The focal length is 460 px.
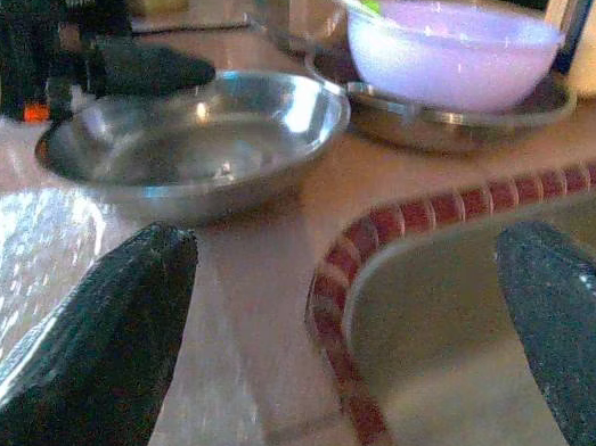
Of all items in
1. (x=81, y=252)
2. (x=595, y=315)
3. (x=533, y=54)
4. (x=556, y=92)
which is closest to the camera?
(x=595, y=315)

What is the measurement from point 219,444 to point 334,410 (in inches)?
1.47

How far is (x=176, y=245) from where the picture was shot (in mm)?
88

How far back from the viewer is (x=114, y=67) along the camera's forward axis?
0.231m

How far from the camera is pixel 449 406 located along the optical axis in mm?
315

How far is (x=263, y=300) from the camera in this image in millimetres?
188

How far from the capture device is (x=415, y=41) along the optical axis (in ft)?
0.831

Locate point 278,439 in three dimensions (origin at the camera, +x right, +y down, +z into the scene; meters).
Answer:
(-0.006, 0.066, 0.141)

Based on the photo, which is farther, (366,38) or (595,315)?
(366,38)

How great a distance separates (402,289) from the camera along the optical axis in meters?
0.249

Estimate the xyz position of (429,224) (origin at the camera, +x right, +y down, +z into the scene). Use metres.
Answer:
(0.070, 0.001, 0.244)

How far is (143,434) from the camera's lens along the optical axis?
0.244 ft

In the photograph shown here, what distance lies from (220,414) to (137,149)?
0.566ft

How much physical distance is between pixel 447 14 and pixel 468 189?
169 mm

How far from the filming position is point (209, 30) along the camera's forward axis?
0.525 meters

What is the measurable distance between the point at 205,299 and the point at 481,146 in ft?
0.606

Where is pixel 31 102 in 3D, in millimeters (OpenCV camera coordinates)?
(-128, -58, 223)

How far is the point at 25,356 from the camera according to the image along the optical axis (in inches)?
2.36

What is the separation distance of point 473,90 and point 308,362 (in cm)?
18.6

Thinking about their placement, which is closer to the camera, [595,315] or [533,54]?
[595,315]

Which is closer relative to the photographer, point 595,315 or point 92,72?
point 595,315

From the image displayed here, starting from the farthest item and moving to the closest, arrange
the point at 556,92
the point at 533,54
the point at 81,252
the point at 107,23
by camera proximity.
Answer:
the point at 107,23 → the point at 556,92 → the point at 533,54 → the point at 81,252

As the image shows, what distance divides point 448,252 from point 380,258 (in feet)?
0.168
